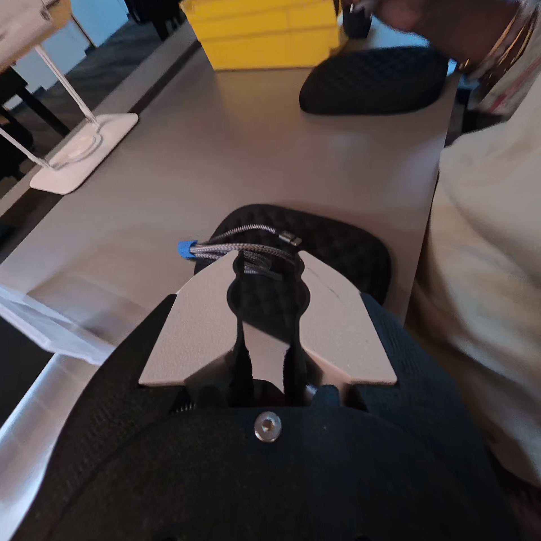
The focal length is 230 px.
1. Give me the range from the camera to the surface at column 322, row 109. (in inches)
Approximately 12.5in.
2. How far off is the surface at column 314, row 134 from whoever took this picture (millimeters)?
Somewhere near 310mm.
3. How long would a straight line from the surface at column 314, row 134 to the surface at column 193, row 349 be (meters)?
That's roughly 0.330m.
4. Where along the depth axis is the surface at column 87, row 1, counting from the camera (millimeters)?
The surface at column 87, row 1 sits about 3366mm away.
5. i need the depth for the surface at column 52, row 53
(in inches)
127.6in or so.
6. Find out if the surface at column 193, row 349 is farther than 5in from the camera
No
